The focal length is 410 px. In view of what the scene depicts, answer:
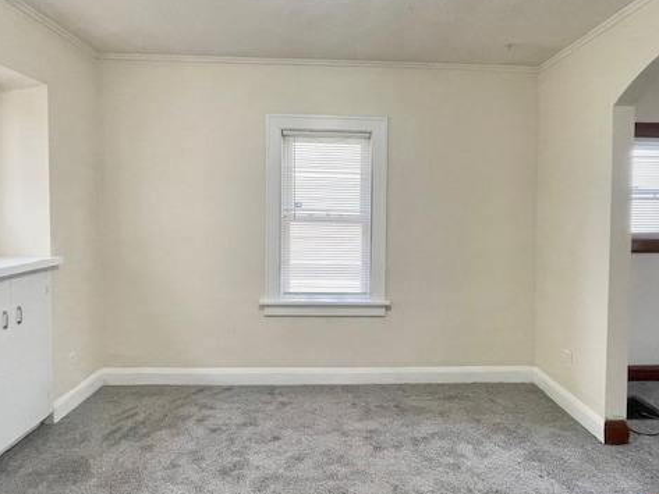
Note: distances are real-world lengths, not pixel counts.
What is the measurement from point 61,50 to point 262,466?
2.87 metres

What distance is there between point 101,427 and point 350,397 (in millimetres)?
1634

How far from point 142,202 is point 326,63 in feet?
5.86

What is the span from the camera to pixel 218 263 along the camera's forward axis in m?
3.30

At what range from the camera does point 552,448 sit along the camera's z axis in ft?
7.99

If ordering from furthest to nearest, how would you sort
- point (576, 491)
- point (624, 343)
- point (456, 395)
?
point (456, 395) > point (624, 343) > point (576, 491)

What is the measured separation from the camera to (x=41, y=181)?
267cm

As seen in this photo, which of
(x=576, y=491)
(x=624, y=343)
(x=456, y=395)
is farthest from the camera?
(x=456, y=395)

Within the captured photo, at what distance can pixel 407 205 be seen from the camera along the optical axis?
128 inches

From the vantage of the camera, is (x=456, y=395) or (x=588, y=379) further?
(x=456, y=395)

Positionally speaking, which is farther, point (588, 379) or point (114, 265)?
point (114, 265)

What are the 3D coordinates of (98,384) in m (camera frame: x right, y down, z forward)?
(-1.75, 1.04, 3.29)

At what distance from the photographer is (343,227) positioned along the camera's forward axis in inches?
130

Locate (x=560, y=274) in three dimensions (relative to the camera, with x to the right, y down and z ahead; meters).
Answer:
(1.70, 0.20, 2.97)

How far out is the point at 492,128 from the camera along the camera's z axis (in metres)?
3.21

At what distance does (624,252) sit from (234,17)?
2.74 meters

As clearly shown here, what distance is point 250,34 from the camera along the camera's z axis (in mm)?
2670

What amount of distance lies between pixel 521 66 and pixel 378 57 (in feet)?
3.80

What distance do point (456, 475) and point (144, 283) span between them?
255 centimetres

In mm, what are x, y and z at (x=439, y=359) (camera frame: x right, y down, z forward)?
(902, 911, 3375)

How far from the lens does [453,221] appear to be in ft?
10.7

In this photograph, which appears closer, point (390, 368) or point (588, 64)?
point (588, 64)

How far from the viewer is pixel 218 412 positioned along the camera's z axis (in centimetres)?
290
